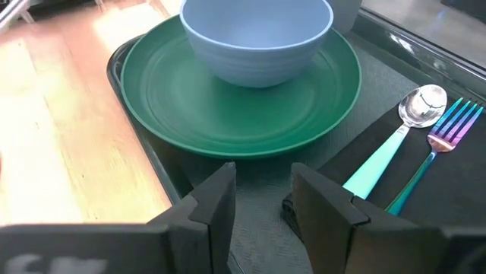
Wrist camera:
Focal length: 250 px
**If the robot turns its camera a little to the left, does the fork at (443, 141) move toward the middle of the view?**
no

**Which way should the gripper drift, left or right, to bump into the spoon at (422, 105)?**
right

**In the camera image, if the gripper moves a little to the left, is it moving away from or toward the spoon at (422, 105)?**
away from

